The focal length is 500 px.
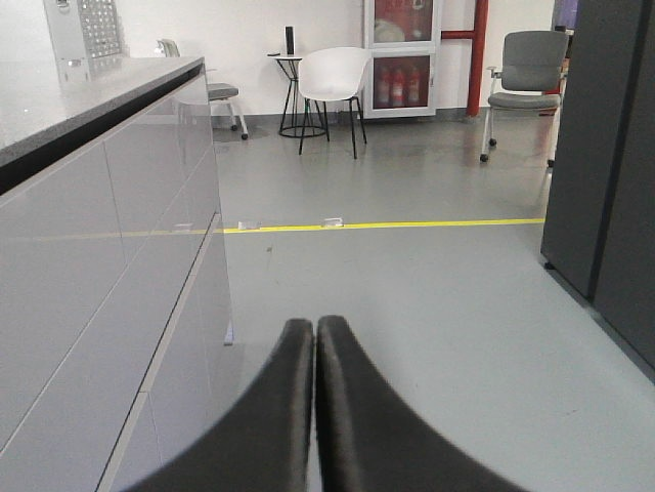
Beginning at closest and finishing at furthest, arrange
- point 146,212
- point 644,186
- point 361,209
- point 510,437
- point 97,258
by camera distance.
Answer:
point 97,258 → point 146,212 → point 510,437 → point 644,186 → point 361,209

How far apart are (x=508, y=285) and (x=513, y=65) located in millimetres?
2310

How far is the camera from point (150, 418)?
31.79 inches

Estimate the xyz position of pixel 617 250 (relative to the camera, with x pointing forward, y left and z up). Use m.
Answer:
(1.637, -0.979, -0.086)

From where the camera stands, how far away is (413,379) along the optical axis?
1.52 metres

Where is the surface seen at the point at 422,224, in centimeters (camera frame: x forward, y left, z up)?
(261.7, -56.2, -0.6)

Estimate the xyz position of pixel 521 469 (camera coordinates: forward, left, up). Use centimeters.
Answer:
(121.6, -49.7, -58.8)

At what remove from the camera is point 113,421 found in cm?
66.0

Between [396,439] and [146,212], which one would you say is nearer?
[396,439]

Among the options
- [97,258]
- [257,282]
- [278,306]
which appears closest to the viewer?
[97,258]

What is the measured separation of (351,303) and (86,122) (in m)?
1.47

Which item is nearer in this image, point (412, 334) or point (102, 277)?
point (102, 277)

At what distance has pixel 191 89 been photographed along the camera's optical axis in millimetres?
1174

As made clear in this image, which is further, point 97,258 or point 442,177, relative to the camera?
point 442,177

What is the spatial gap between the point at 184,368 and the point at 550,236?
1642 mm

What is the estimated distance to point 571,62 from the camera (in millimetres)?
1857

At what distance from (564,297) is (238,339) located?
1.23 meters

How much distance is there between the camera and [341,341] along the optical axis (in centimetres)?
10.2

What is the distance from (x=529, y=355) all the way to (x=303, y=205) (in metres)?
1.62

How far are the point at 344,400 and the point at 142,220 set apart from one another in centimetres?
76.4

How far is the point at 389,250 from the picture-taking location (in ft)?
7.72

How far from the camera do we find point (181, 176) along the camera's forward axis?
105.4 cm

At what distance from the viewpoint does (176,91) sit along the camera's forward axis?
1.02m
